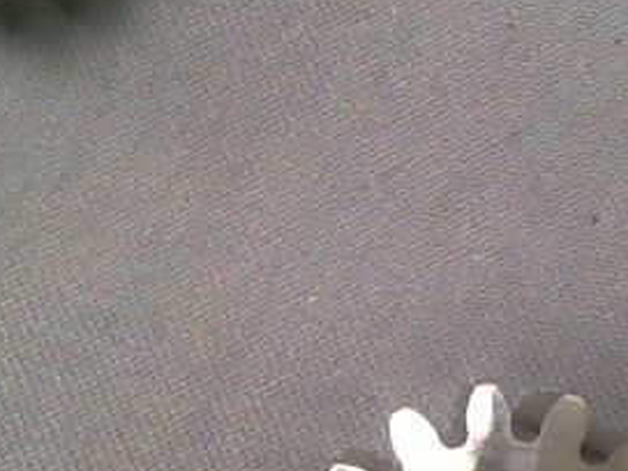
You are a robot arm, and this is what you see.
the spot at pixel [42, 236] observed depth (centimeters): 11.2
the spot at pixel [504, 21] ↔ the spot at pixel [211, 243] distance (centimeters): 4.6
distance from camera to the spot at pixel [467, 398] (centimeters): 9.0
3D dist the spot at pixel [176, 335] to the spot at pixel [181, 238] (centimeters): 1.2
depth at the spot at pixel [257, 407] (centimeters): 10.7
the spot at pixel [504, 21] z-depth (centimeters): 11.0
